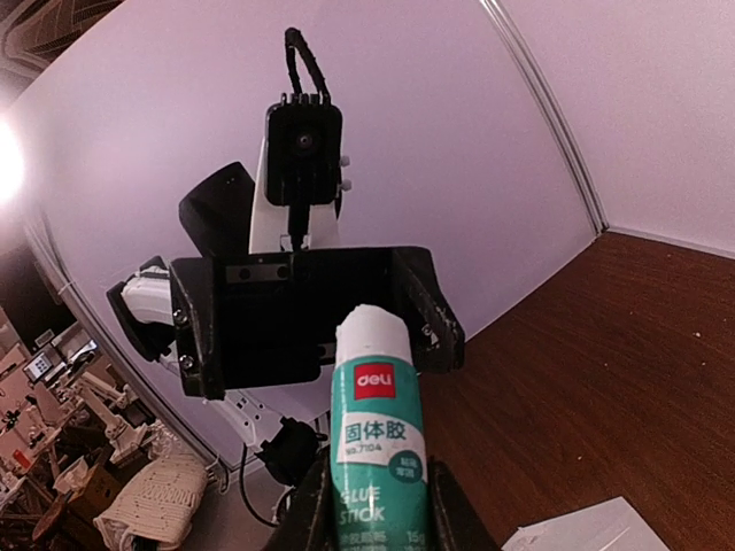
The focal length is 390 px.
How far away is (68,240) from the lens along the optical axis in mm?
584

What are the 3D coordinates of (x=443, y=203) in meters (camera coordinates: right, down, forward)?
(0.133, -0.130, 0.719)

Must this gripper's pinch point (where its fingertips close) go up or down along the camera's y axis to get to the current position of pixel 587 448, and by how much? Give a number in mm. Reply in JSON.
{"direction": "down", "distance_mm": 153}

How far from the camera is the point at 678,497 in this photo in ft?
0.84

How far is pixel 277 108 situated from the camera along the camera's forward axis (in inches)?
6.33

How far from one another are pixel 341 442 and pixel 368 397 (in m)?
0.01

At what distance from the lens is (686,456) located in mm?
286

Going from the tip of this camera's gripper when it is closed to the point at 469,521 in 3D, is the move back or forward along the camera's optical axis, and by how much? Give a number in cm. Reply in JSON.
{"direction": "back", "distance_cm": 2.9}

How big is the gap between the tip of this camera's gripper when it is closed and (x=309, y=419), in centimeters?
74.4

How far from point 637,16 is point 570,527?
67.7cm

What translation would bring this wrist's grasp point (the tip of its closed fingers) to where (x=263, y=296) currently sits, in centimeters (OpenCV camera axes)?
(-5.6, -4.3, 9.6)

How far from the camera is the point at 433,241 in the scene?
730mm

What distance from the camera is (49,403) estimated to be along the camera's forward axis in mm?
2721

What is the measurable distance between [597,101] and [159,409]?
1050 millimetres

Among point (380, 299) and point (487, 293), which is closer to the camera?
point (380, 299)

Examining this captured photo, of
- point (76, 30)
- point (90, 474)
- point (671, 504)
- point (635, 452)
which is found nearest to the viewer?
point (671, 504)

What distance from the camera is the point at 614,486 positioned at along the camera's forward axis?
31.8 centimetres

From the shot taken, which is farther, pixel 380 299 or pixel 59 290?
pixel 59 290

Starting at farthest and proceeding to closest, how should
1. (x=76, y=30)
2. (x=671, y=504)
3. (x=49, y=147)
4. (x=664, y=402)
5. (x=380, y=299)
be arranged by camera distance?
(x=76, y=30) → (x=49, y=147) → (x=664, y=402) → (x=671, y=504) → (x=380, y=299)

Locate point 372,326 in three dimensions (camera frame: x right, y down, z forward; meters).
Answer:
(0.000, 0.015, 0.106)

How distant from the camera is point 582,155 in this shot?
72.9 cm

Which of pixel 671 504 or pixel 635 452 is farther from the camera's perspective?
pixel 635 452

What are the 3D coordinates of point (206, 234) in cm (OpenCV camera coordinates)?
(-11.6, -2.7, 25.3)

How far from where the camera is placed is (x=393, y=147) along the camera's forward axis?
677 millimetres

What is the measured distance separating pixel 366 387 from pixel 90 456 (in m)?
4.00

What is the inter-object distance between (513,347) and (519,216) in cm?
28.1

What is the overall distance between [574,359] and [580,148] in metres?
0.47
